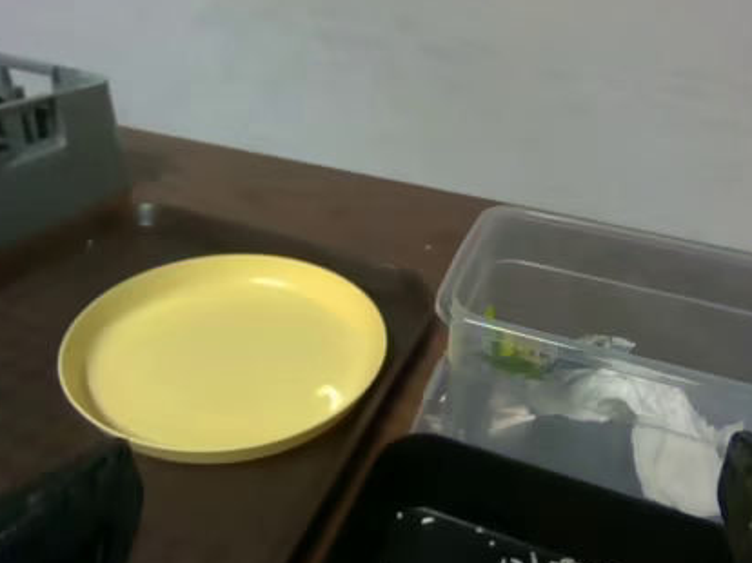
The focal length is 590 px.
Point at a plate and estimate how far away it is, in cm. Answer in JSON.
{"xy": [224, 355], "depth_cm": 36.3}
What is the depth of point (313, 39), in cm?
59.2
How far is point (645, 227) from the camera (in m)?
0.59
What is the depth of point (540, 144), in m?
0.58
